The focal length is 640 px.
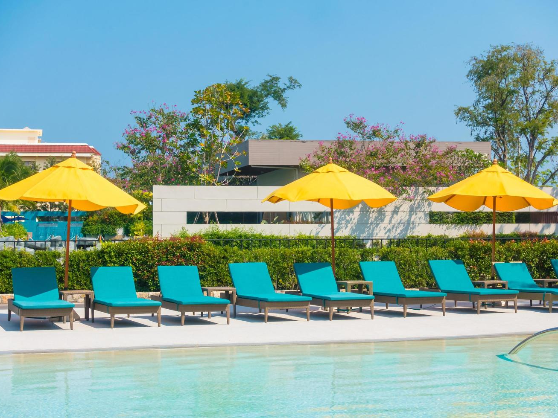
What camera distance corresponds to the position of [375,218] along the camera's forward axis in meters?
26.3

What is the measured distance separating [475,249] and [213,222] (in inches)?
436

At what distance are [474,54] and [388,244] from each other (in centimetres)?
3097

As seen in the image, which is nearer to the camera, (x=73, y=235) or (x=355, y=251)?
(x=355, y=251)

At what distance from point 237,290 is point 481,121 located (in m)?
37.0

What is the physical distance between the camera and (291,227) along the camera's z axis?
2450 cm

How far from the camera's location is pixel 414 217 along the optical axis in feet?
87.9

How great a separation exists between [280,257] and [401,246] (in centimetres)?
316

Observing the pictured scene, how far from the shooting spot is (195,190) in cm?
2336

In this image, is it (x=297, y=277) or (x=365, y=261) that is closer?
(x=297, y=277)

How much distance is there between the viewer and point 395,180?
2830 cm

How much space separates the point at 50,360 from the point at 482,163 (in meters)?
27.8

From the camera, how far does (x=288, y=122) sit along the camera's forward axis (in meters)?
59.8

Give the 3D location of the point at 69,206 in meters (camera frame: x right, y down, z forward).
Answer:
(-3.62, -0.04, 11.16)

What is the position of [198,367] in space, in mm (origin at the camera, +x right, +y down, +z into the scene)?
(-929, 1826, 7423)

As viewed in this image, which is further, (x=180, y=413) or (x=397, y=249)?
(x=397, y=249)

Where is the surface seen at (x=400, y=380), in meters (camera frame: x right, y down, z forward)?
(1.30, 1.84, 6.88)

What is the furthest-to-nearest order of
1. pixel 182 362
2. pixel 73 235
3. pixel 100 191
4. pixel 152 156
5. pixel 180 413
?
1. pixel 73 235
2. pixel 152 156
3. pixel 100 191
4. pixel 182 362
5. pixel 180 413

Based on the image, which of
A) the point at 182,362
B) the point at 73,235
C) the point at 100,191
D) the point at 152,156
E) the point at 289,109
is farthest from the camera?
the point at 289,109

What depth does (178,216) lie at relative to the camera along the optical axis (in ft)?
76.5

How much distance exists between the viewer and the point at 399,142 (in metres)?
29.7

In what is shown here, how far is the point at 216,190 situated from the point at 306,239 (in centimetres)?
845

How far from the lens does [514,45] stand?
42.3 meters
